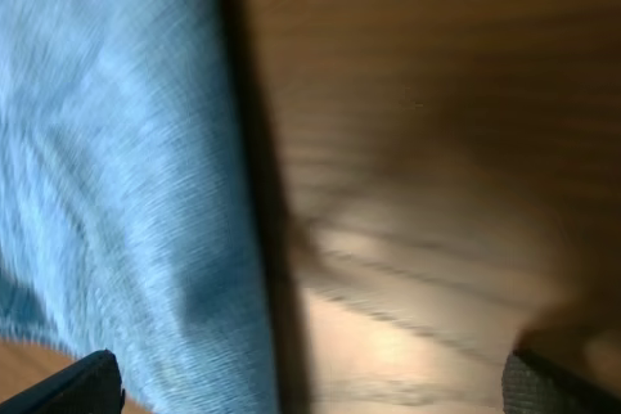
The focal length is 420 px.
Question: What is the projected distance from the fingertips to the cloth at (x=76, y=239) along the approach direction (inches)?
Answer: 2.7 in.

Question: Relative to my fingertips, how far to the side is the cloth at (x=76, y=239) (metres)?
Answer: It comes to 0.087 m left.

